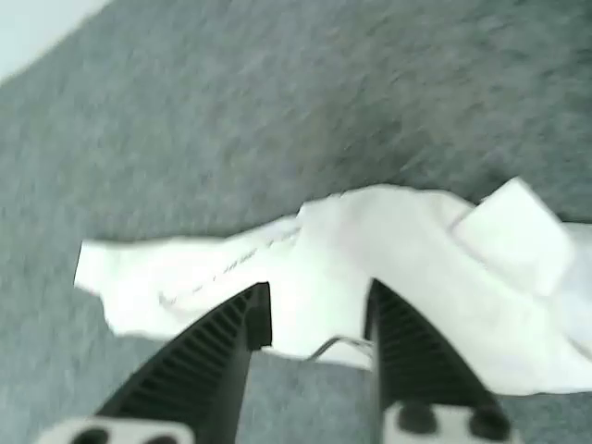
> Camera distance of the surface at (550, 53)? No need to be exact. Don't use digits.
three hundred eleven millimetres
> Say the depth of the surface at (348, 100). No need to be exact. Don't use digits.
three hundred thirty-seven millimetres
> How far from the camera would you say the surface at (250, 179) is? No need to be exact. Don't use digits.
three hundred forty millimetres
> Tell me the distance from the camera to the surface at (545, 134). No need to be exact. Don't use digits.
two hundred ninety-nine millimetres
